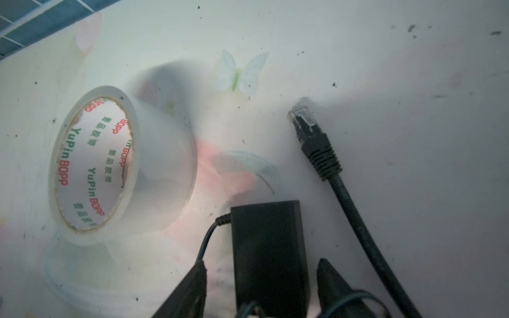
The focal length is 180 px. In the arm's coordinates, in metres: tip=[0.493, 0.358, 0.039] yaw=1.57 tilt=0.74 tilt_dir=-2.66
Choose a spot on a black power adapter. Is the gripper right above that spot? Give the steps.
Black power adapter: pixel (269, 250)
Spot straight below the gripper: (257, 269)
Error right in the image ≈ 0.009 m
Error up in the image ≈ 0.011 m
Image right, in the arm's axes = (cos(yaw), sin(yaw)) = (cos(1.57), sin(1.57)) = (0.001, 1.000)
Image up, in the arm's axes = (-sin(yaw), cos(yaw)) = (-1.000, 0.001)
Move = error right * image right + error up * image up = 0.009 * (0.001, 1.000) + 0.011 * (-1.000, 0.001) = (-0.011, 0.009) m
Target = tip + move = (0.493, 0.358) + (-0.011, 0.009) = (0.482, 0.367) m
Length of the move = sqrt((-0.011)^2 + 0.009^2) = 0.014 m
Lined up (within 0.02 m)? 0.014 < 0.02, so yes
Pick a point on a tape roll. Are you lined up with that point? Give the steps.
Tape roll: pixel (124, 161)
Spot straight below the gripper: (257, 269)
Error right in the image ≈ -0.135 m
Error up in the image ≈ 0.066 m
Image right, in the arm's axes = (cos(yaw), sin(yaw)) = (cos(1.57), sin(1.57)) = (0.001, 1.000)
Image up, in the arm's axes = (-sin(yaw), cos(yaw)) = (-1.000, 0.001)
Move = error right * image right + error up * image up = -0.135 * (0.001, 1.000) + 0.066 * (-1.000, 0.001) = (-0.066, -0.135) m
Target = tip + move = (0.493, 0.358) + (-0.066, -0.135) = (0.427, 0.223) m
Length of the move = sqrt((-0.066)^2 + (-0.135)^2) = 0.150 m
Lined up (within 0.02 m)? 0.150 >= 0.02, so no
